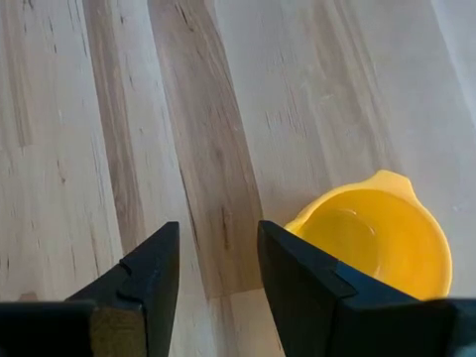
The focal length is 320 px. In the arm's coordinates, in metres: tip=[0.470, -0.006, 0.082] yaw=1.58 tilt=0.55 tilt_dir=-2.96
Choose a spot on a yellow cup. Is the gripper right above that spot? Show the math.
Yellow cup: pixel (369, 223)
Going straight down, the gripper lands at: (223, 236)
Offset right in the image ≈ 0.083 m
Offset up in the image ≈ 0.007 m
Image right, in the arm's axes = (cos(yaw), sin(yaw)) = (cos(1.58), sin(1.58)) = (-0.009, 1.000)
Image up, in the arm's axes = (-sin(yaw), cos(yaw)) = (-1.000, -0.009)
Move = offset right * image right + offset up * image up = 0.083 * (-0.009, 1.000) + 0.007 * (-1.000, -0.009) = (-0.008, 0.083) m
Target = tip + move = (0.470, -0.006) + (-0.008, 0.083) = (0.462, 0.077) m
Length of the move = sqrt((-0.008)^2 + 0.083^2) = 0.083 m
Lined up (within 0.02 m)? 0.083 >= 0.02, so no
